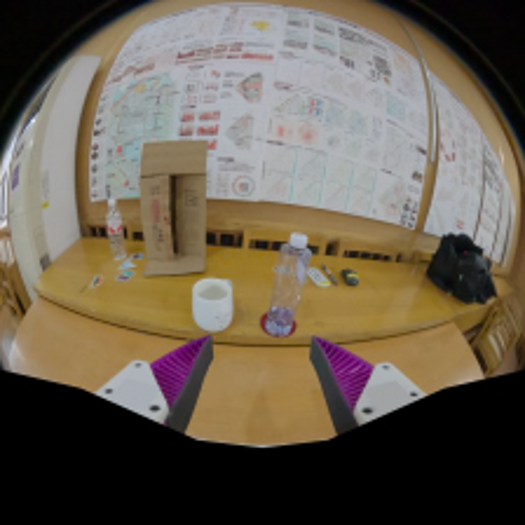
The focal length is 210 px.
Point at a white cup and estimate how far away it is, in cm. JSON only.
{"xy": [209, 303], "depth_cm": 38.2}
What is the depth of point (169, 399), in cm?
7.2
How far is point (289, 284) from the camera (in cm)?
39.1
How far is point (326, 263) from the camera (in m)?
0.802
